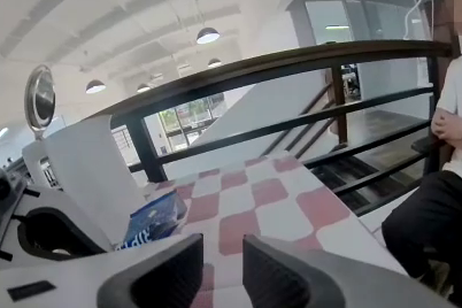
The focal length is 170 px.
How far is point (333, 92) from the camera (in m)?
1.886
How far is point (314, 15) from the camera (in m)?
2.704
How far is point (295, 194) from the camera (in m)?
0.292
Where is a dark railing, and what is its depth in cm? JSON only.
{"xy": [130, 112], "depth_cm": 53.6}
